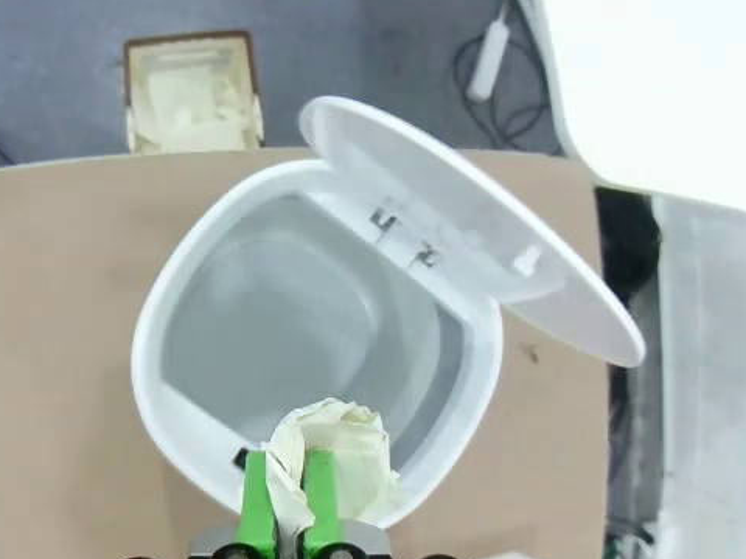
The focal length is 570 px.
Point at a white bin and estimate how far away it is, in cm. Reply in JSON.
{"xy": [331, 247], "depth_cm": 25.6}
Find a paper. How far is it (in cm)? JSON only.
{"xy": [345, 429], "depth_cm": 14.0}
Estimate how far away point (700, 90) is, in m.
0.428
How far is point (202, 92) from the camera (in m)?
1.042
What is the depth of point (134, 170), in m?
0.313
